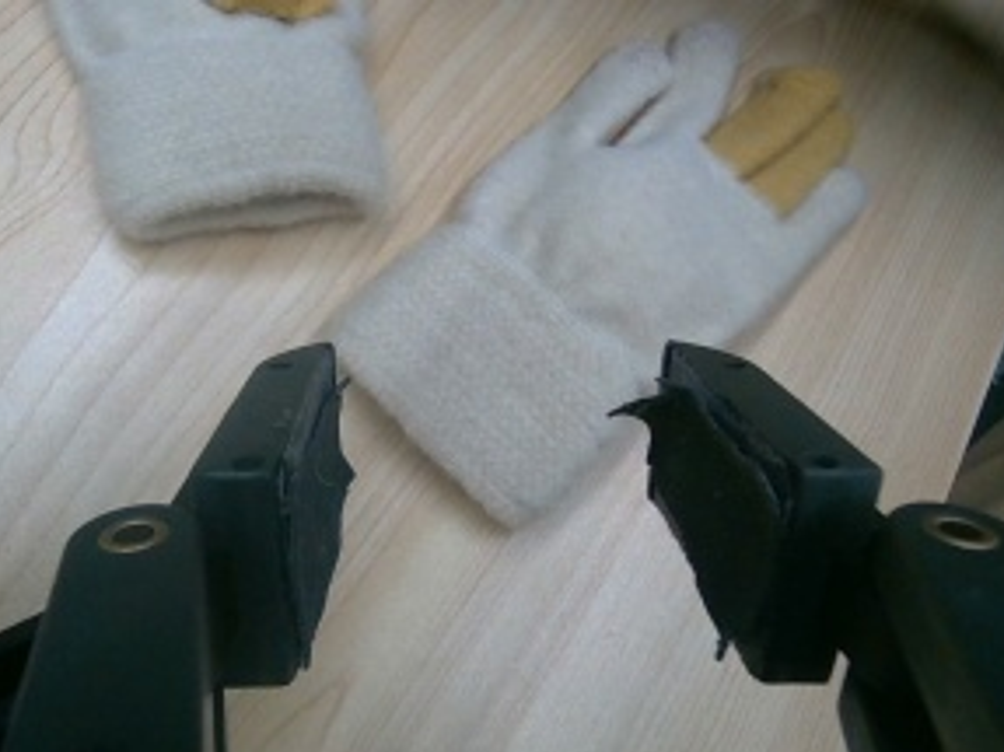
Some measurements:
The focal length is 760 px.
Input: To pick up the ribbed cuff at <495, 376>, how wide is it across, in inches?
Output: 2.9 in
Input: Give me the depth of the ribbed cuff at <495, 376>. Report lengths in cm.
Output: 19.5 cm
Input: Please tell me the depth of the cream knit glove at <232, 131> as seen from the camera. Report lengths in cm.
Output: 19.9 cm
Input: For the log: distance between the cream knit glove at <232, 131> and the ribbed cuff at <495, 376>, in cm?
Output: 9.5 cm
